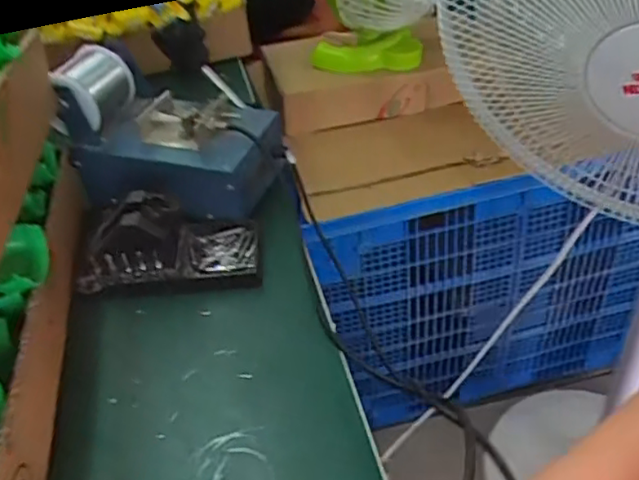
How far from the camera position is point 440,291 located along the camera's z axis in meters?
1.023

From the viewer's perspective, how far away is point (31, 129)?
45.4 cm

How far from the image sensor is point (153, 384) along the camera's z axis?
0.457 meters

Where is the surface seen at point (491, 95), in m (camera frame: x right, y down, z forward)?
(0.149, -0.125, 0.536)

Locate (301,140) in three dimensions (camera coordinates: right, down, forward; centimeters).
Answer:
(-3.0, -16.5, 102.2)

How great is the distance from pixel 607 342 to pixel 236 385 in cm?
103.1

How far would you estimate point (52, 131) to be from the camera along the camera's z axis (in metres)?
0.588

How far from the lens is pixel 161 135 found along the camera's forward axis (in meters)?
0.584

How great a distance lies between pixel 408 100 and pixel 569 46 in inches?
22.46

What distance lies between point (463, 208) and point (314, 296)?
1.560 feet

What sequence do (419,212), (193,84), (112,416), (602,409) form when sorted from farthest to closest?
1. (602,409)
2. (419,212)
3. (193,84)
4. (112,416)

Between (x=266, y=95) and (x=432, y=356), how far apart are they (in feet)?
1.871

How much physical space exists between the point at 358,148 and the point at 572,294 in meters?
0.496

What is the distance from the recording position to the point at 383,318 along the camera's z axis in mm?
1032

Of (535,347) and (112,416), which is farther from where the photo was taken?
(535,347)

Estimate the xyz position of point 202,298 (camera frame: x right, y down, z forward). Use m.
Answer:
(-0.099, 0.049, 0.523)

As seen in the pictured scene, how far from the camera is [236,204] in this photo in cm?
56.4

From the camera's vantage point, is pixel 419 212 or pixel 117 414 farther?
pixel 419 212

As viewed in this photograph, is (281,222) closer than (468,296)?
Yes

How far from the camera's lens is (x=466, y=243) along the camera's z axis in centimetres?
96.9

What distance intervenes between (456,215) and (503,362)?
17.40 inches

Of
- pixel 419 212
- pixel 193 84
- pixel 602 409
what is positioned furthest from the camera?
pixel 602 409

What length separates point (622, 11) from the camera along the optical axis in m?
0.392
